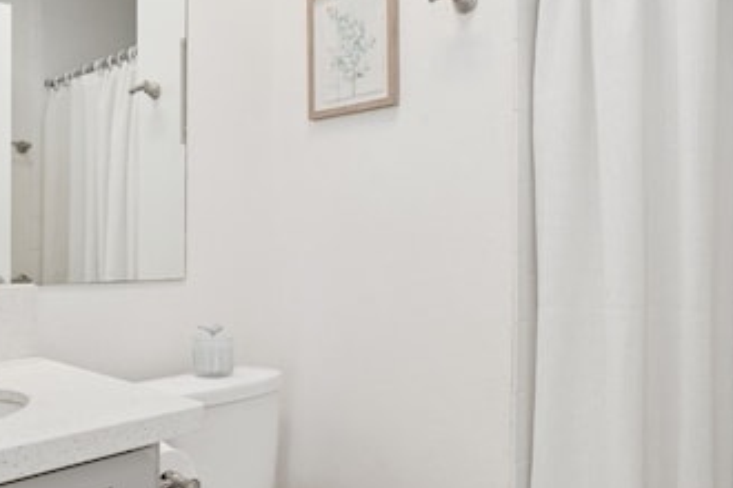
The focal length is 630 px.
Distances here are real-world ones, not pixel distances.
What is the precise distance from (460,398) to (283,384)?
55cm

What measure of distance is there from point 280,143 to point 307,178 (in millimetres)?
151

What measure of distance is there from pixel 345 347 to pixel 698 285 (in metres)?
0.81

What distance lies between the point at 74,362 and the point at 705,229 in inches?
50.7

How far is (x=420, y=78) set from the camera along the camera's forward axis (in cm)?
156

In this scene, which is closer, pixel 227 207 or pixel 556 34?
pixel 556 34

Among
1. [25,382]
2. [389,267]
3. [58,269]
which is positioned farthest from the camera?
[389,267]

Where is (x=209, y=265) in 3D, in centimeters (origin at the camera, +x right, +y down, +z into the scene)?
(-42, 6, 164)

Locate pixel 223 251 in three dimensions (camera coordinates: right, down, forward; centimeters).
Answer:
(-40, 2, 168)

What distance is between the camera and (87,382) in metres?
1.01

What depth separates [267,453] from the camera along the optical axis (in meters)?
1.49

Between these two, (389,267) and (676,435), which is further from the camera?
(389,267)

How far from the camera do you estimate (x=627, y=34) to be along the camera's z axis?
131 cm

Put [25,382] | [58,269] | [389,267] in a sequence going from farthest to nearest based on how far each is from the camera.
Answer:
[389,267] > [58,269] > [25,382]

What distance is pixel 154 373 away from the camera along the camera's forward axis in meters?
1.50

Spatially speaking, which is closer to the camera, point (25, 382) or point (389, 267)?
point (25, 382)

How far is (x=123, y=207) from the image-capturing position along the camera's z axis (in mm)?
1431

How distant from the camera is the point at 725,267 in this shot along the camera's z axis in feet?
4.30

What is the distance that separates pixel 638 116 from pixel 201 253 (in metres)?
1.03

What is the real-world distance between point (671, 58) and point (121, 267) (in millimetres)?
1235

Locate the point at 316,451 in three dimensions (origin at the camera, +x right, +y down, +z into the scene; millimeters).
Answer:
(-152, 572, 1782)

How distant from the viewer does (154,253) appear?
58.9 inches

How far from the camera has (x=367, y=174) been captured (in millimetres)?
1650
